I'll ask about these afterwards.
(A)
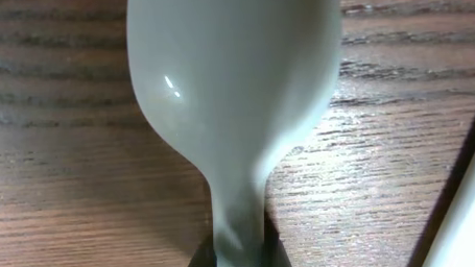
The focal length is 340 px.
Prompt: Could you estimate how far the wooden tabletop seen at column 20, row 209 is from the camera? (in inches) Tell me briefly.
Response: Close to 3.2 inches.

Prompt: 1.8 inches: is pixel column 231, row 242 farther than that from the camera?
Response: yep

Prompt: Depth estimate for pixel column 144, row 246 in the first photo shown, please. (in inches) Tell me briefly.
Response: About 3.6 inches.

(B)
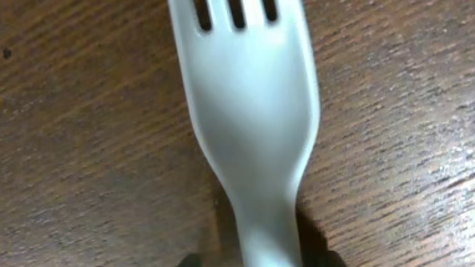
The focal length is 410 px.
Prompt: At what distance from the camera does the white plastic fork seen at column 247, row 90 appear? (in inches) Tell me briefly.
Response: Depth: 3.2 inches.

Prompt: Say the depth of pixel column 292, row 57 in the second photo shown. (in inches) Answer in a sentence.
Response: It's about 3.1 inches away.

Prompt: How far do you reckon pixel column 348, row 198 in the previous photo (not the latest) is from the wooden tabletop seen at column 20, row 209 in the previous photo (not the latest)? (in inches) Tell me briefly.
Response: About 3.2 inches apart.

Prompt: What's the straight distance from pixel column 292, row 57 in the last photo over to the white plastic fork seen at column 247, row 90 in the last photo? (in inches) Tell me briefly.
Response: ~0.4 inches

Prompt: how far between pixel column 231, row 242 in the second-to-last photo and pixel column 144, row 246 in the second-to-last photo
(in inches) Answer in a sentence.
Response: It comes to 1.0 inches.

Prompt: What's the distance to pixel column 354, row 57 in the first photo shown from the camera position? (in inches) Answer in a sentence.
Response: The depth is 2.4 inches.

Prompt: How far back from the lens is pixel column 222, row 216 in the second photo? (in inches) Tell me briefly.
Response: About 3.7 inches from the camera.

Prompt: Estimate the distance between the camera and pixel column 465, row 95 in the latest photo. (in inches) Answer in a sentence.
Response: I'd say 3.2 inches.

